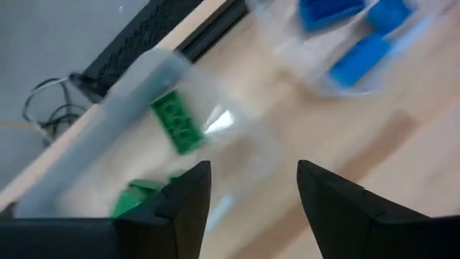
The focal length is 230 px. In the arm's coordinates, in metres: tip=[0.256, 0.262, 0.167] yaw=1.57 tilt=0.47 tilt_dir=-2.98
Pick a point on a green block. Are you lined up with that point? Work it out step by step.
Green block: at (169, 108)
Spot straight below the gripper: (252, 164)
Offset right in the picture: about -0.086 m
Offset up in the picture: about 0.059 m
Picture right, in the arm's axes = (cos(yaw), sin(yaw)) = (cos(1.57), sin(1.57)) = (0.001, 1.000)
Picture up, in the arm's axes = (-sin(yaw), cos(yaw)) = (-1.000, 0.001)
Move = offset right * picture right + offset up * picture up = -0.086 * (0.001, 1.000) + 0.059 * (-1.000, 0.001) = (-0.059, -0.086) m
Goal = tip + move = (0.256, 0.262) + (-0.059, -0.086) = (0.197, 0.176) m
Length of the move = sqrt((-0.059)^2 + (-0.086)^2) = 0.104 m
Lined up (within 0.02 m)? 0.104 >= 0.02, so no
